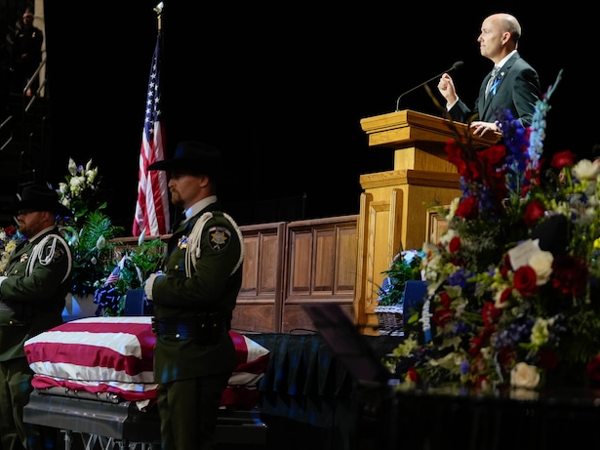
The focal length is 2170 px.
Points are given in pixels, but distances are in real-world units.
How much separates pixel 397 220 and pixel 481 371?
17.0 feet

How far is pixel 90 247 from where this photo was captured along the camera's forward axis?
12.8 metres

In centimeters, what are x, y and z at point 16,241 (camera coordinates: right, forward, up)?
(-170, 1299, -10)

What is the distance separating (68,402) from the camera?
8.63m

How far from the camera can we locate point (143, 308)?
1064cm

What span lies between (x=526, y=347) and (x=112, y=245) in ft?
27.4

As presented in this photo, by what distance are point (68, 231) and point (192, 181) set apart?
5478 mm

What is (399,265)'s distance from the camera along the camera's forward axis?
9543 millimetres

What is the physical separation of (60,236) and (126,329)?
253cm

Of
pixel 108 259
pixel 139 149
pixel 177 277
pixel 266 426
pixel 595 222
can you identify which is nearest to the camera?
pixel 595 222

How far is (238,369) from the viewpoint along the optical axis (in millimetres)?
8256

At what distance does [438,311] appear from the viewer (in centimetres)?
540

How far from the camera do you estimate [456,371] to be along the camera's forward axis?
5.16m

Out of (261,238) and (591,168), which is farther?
(261,238)

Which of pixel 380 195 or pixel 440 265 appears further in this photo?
pixel 380 195

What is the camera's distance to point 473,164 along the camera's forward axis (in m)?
5.38

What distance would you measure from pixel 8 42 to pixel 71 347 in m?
23.9

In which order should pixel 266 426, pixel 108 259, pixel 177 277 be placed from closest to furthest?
pixel 177 277, pixel 266 426, pixel 108 259

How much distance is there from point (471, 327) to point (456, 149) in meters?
0.49

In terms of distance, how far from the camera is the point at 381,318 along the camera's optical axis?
30.3 ft

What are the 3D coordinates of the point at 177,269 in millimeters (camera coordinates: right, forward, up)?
(-428, 7544, -156)

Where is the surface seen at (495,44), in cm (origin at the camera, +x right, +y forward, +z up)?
(86, 953, 79)

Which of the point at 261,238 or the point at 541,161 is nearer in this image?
the point at 541,161
